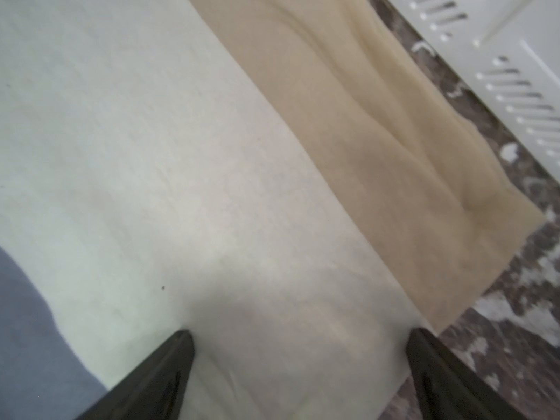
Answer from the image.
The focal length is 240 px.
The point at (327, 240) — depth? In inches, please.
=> Somewhere near 3.9 inches.
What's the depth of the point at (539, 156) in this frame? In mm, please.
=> 100 millimetres, roughly.
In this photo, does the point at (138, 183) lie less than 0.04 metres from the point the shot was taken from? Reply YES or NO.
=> NO
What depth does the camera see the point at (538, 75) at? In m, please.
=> Depth: 0.081 metres.
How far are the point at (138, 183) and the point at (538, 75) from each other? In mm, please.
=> Just about 154 millimetres.
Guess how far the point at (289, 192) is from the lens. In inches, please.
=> The camera is 3.9 inches from the point at (289, 192).
